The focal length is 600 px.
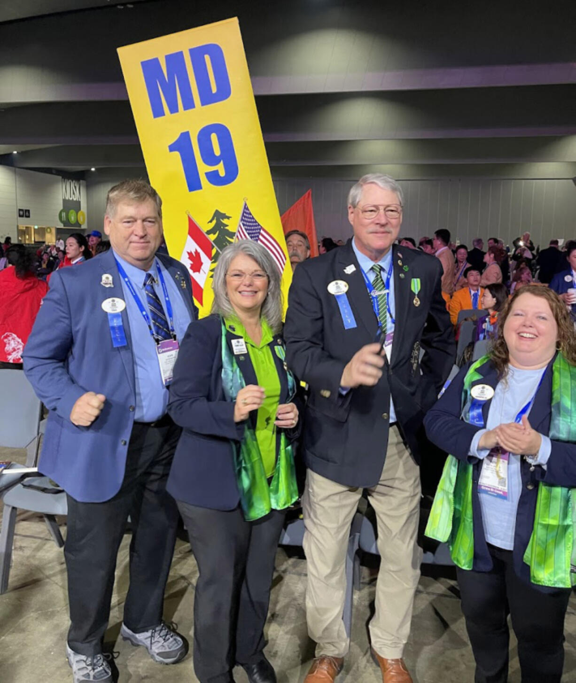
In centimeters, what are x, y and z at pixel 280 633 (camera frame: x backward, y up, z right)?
(-248, -121, -3)

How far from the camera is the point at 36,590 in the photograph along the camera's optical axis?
279cm

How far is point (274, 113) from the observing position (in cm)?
1184

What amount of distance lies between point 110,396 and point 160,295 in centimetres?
40

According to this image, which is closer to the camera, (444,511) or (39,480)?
(444,511)

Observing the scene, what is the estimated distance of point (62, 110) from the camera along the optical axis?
13.3 metres

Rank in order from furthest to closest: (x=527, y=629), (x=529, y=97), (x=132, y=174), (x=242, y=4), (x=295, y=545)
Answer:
(x=132, y=174) → (x=529, y=97) → (x=242, y=4) → (x=295, y=545) → (x=527, y=629)

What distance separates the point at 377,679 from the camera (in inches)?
87.2

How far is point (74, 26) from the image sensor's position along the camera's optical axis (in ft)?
29.1

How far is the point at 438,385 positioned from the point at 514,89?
9972 mm

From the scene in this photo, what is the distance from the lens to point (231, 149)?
3.20 metres

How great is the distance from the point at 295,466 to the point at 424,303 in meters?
0.73

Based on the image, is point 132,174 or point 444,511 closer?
point 444,511

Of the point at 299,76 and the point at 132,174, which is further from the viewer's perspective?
the point at 132,174

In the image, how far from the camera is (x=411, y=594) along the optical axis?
7.02 feet

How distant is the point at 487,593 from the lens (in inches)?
71.8

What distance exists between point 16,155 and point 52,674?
70.6 ft

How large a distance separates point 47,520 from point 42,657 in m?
0.89

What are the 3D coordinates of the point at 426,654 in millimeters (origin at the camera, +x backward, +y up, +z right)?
(-2365, -1237, 549)

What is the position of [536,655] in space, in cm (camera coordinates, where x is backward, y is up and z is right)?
(-178, -93, 74)

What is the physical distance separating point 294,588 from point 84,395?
1563 millimetres

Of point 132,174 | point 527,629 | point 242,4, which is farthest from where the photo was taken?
point 132,174

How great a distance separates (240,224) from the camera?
129 inches
